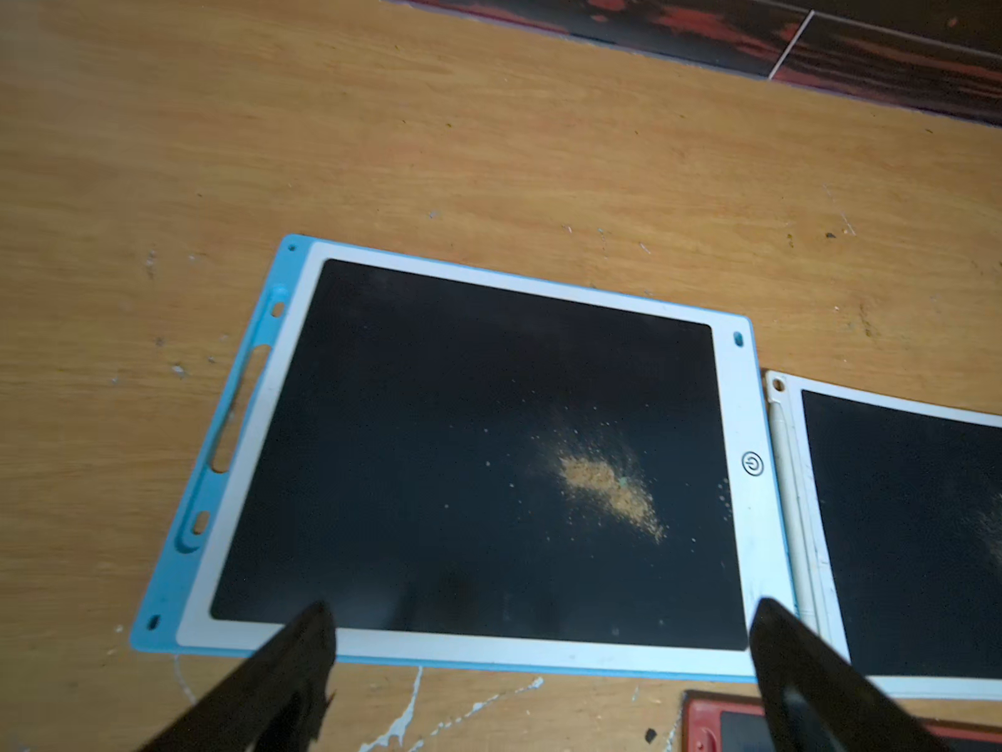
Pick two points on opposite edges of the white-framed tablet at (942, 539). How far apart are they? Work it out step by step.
True span: about 16.3 cm
Edge pixels: (935, 697), (948, 408)
Span in the image = sqrt((948 - 935)^2 + (697 - 408)^2) = 289 px
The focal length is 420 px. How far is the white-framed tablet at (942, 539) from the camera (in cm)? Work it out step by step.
Distance = focal length * true span / span in the image = 420 * 16.3 / 289 = 23.7 cm
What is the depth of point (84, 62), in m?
0.266
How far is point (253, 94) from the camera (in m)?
0.280
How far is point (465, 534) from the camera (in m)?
0.195
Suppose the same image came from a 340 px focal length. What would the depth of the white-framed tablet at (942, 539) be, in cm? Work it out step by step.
Distance = focal length * true span / span in the image = 340 * 16.3 / 289 = 19.2 cm
